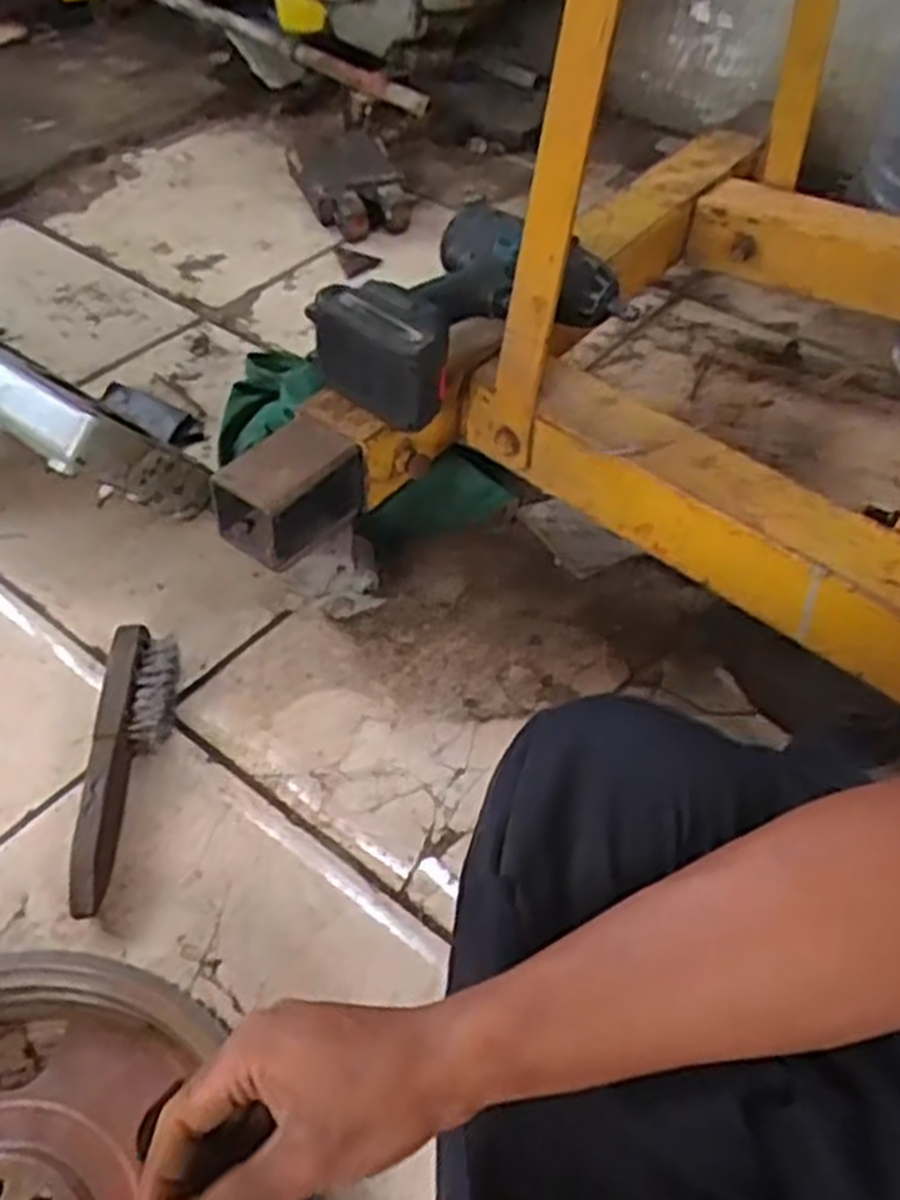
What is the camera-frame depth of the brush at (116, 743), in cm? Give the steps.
Edges: (146, 626), (90, 918)
Physical span across the line of sight ≈ 21.9 cm
Span in pixels = √((146 − 90)² + (918 − 626)²) = 297 px
Focal length ≈ 980 px
Distance from the camera = focal length × physical span ÷ span in pixels = 980 × 21.9 ÷ 297 = 72.3 cm
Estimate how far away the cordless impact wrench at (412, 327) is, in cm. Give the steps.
Edges: (325, 385), (579, 243)
Physical span across the line of sight ≈ 23.4 cm
Span in pixels = √((579 − 325)² + (385 − 243)²) = 291 px
Distance from the camera = focal length × physical span ÷ span in pixels = 980 × 23.4 ÷ 291 = 78.8 cm
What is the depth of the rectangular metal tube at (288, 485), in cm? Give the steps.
Edges: (224, 539), (355, 443)
Physical span across the line of sight ≈ 12.4 cm
Span in pixels = √((355 − 224)² + (539 − 443)²) = 162 px
Distance from the camera = focal length × physical span ÷ span in pixels = 980 × 12.4 ÷ 162 = 75.0 cm
